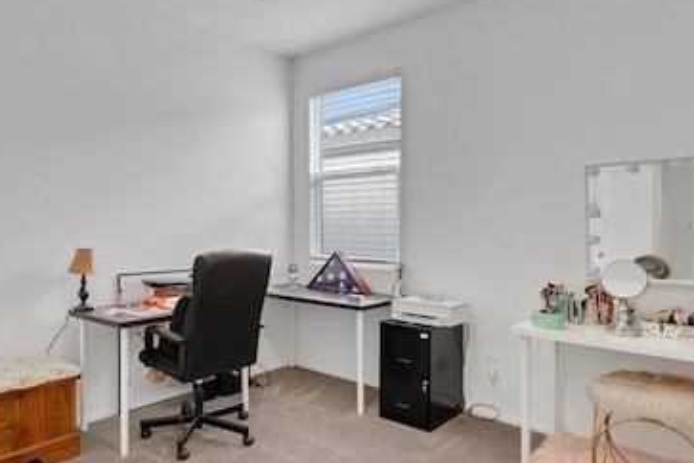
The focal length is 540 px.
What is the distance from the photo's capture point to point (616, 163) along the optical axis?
128 inches

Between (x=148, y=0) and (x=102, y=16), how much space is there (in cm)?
33

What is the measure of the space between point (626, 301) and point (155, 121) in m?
3.13

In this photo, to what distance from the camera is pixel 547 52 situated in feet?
11.4

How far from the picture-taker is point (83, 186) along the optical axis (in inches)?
130

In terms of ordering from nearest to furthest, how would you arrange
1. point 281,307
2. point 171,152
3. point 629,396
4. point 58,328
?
point 629,396 → point 58,328 → point 171,152 → point 281,307

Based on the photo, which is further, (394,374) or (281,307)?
(281,307)

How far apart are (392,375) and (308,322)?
127 cm

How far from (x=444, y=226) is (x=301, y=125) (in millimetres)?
1664

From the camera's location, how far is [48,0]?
10.2ft

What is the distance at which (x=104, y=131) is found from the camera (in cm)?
341

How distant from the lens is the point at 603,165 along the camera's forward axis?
10.7ft

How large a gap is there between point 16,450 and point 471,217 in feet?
10.0

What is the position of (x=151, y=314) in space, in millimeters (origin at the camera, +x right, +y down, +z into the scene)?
(-1194, 504, 3133)

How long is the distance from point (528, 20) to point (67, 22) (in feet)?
9.50

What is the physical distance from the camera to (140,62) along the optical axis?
363 centimetres

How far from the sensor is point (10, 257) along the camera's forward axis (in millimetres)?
2938

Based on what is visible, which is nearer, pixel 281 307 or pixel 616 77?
pixel 616 77

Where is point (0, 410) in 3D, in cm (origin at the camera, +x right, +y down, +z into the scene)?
(-175, 90, 251)

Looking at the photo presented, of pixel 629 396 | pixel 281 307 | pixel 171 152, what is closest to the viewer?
pixel 629 396

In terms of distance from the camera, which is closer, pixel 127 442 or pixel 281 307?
pixel 127 442

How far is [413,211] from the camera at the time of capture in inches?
161

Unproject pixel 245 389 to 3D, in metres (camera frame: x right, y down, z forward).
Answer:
(-0.70, 1.06, 3.55)
